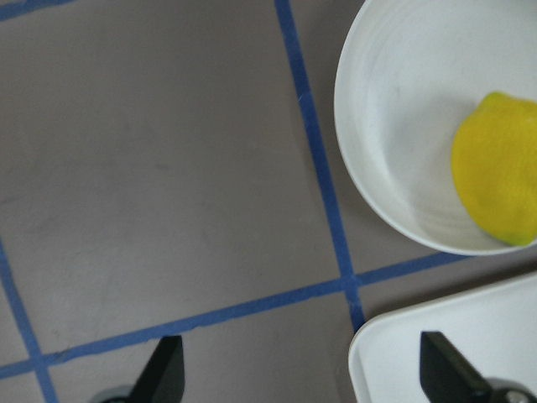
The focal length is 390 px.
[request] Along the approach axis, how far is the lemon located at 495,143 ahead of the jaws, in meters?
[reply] 0.079
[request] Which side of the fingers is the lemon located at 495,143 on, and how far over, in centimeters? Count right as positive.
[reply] 12.0
